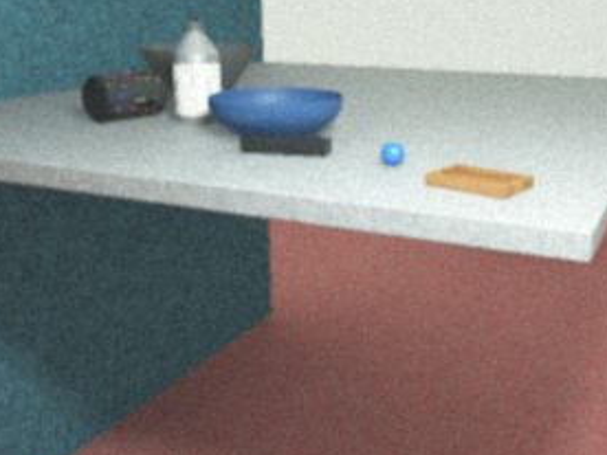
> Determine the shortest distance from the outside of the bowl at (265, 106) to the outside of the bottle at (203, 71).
around 44 mm
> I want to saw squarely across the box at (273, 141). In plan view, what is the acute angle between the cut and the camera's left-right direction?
around 71 degrees
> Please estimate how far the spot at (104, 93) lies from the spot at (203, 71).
around 149 mm
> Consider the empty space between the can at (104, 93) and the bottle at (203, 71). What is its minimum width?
around 32 mm
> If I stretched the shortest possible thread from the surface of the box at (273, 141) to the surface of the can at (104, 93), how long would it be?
around 280 mm
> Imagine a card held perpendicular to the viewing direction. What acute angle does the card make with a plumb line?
around 17 degrees
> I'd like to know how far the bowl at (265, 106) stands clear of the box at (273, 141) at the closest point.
around 18 mm
